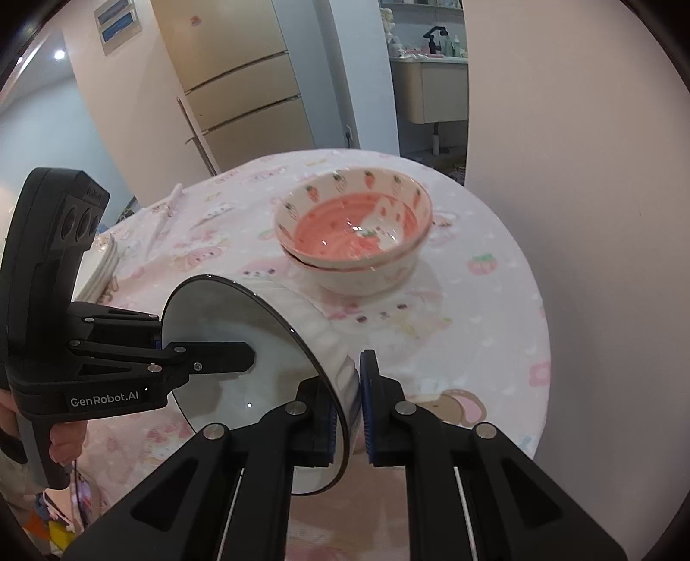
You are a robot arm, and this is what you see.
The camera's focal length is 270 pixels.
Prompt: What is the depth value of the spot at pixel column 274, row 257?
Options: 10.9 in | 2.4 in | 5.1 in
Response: 10.9 in

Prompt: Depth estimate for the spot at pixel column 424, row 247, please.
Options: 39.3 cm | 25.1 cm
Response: 25.1 cm

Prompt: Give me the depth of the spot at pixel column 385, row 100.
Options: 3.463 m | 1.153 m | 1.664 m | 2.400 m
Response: 1.153 m

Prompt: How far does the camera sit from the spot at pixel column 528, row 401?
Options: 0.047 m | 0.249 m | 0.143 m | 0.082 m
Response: 0.143 m

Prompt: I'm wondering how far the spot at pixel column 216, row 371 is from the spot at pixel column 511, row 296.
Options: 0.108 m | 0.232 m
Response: 0.232 m

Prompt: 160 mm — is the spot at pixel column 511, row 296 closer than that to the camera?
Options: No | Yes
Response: No

